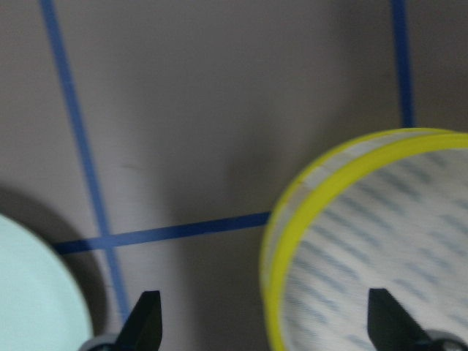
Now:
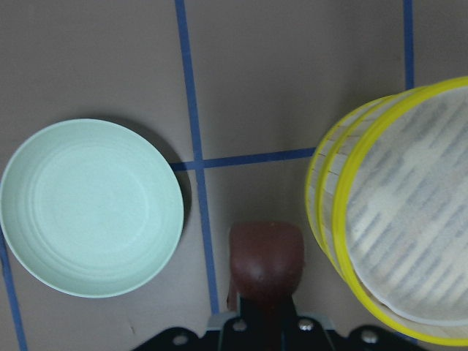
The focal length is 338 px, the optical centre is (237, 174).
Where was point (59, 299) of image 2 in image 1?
out of view
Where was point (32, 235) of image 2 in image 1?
out of view
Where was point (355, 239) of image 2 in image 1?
out of view
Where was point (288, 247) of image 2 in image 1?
moved
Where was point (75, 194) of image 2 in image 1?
out of view
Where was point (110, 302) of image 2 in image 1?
out of view
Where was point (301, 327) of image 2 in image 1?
on the gripper
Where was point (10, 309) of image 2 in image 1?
out of view
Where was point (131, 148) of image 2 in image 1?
out of view
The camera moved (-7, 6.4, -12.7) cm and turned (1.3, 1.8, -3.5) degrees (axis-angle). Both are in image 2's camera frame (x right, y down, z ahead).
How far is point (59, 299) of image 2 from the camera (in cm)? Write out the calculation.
Match in image 1: out of view, so can't triangulate
Depth ≈ 41.0 cm
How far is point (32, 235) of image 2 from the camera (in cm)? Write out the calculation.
Match in image 1: out of view, so can't triangulate
Depth ≈ 38.8 cm
